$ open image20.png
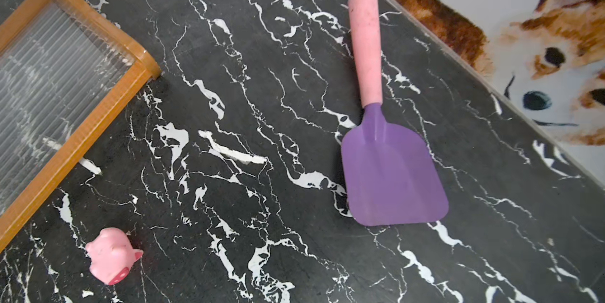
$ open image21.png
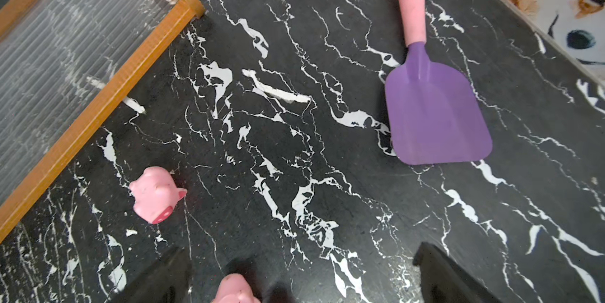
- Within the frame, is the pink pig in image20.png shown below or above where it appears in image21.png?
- below
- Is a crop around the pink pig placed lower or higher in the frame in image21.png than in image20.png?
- higher
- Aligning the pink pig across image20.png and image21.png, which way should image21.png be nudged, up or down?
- down
